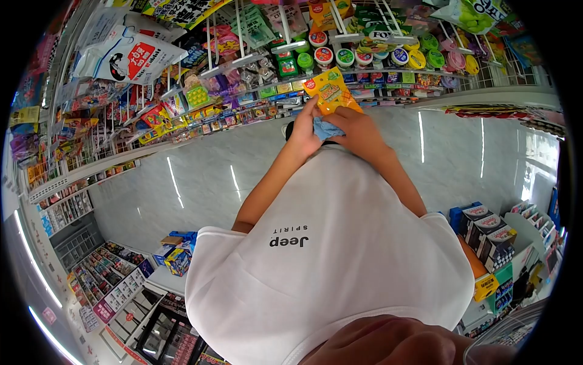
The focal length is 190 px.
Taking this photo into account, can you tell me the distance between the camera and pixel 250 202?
42.5 cm

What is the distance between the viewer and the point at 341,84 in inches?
14.70

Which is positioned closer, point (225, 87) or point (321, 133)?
point (321, 133)

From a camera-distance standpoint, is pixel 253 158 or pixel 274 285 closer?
pixel 274 285

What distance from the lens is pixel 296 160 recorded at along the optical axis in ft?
1.336

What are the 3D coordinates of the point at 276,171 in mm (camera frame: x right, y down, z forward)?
(-22, -30, 413)

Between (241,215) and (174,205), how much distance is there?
200.6cm

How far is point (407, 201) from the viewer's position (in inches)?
14.21

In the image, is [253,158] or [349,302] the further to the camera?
[253,158]

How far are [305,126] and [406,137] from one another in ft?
3.997

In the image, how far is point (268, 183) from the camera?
41.9 cm

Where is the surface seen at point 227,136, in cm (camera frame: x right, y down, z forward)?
(-50.5, -40.9, 150.5)

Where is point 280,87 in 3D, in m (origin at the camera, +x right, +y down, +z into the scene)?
(-0.023, -0.385, 0.675)

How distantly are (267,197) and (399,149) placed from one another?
51.69 inches

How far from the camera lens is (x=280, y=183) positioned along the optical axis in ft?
1.357

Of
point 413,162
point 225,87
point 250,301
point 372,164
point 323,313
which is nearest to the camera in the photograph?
point 323,313

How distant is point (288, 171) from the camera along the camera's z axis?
0.412 m

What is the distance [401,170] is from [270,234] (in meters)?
0.310

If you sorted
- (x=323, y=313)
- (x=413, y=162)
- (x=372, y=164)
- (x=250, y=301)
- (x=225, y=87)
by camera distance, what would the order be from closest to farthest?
(x=323, y=313) → (x=250, y=301) → (x=372, y=164) → (x=225, y=87) → (x=413, y=162)

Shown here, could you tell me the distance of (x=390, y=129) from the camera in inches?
50.30

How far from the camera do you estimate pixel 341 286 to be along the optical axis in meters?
0.170

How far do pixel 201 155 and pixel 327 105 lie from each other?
1.605m

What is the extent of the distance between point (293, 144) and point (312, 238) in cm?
22.5
